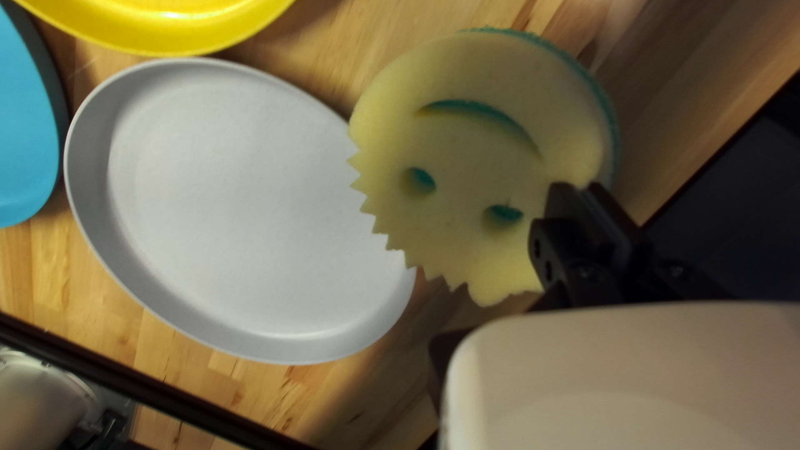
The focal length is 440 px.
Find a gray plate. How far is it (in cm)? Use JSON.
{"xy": [242, 209], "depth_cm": 32.0}
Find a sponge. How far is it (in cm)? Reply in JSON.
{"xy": [466, 178], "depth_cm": 15.8}
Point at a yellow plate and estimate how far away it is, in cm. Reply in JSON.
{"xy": [167, 21], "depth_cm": 25.2}
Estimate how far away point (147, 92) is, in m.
0.278
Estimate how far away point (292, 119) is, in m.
0.275
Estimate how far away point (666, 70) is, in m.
0.229
